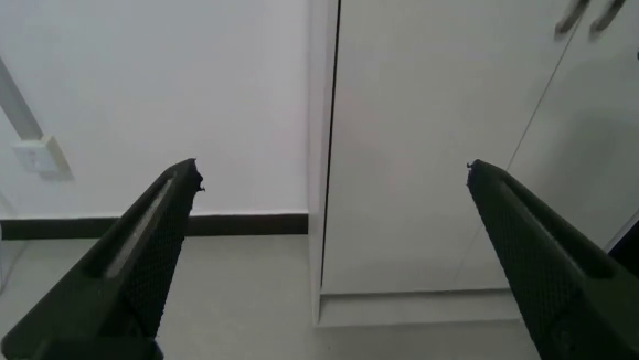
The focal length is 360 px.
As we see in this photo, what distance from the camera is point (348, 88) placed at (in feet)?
1.42

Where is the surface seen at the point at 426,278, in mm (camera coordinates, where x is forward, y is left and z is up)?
(723, -214, -199)

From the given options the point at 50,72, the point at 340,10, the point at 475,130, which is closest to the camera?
the point at 340,10

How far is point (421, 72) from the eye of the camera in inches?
16.93

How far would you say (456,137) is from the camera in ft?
1.63

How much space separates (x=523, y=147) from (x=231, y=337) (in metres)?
0.69

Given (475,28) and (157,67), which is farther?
(157,67)

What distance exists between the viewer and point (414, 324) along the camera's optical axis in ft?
2.81

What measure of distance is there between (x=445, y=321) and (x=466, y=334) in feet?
0.18

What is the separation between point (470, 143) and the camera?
505mm

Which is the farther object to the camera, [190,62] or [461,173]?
[190,62]

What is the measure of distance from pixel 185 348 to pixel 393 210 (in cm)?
56.1

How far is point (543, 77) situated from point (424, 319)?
24.33 inches

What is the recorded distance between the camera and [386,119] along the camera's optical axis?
0.47 meters

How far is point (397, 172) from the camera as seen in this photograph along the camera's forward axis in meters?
0.53

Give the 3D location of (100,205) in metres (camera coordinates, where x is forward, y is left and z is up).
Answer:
(0.891, 0.565, -0.067)

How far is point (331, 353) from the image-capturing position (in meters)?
0.79

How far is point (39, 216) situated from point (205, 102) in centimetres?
58.1

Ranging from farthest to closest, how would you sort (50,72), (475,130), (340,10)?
1. (50,72)
2. (475,130)
3. (340,10)

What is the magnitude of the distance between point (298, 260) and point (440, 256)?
397mm

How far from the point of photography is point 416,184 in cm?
54.7

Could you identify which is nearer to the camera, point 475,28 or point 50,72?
point 475,28

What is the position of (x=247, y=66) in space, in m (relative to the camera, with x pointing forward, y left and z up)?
(0.705, 0.144, 0.225)
